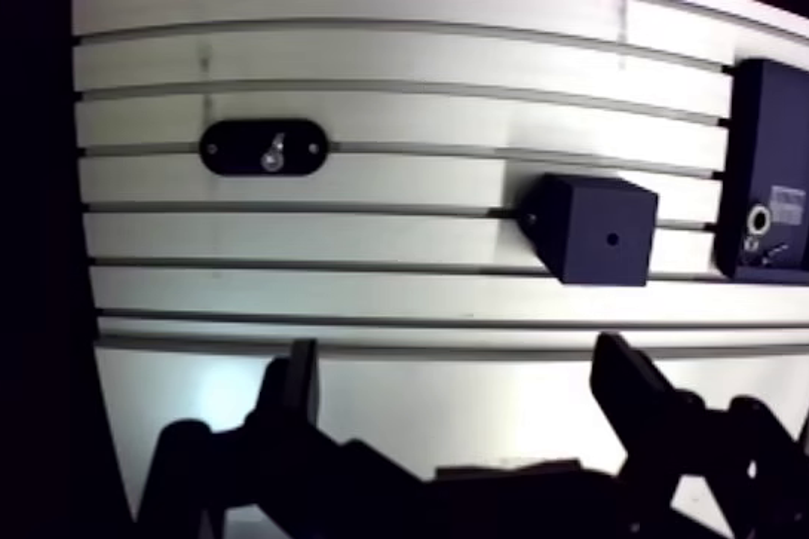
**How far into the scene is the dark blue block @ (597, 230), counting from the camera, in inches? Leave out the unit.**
15.6

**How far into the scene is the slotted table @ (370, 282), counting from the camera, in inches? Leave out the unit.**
19.2

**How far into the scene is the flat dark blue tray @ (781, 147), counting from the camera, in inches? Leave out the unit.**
16.8

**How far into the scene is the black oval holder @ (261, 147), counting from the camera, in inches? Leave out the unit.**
17.2

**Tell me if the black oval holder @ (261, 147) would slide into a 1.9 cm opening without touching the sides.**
No

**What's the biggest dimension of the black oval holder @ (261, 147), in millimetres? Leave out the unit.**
107

